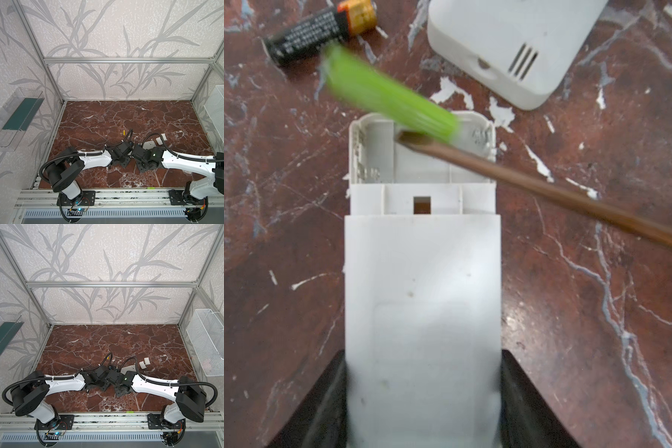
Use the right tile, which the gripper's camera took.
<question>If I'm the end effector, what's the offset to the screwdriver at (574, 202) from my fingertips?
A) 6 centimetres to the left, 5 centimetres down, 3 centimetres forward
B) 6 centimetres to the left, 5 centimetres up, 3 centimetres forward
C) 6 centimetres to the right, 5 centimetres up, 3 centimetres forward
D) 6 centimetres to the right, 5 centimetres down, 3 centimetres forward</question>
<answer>C)</answer>
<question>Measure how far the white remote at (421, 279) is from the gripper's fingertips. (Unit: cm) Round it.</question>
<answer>4 centimetres</answer>
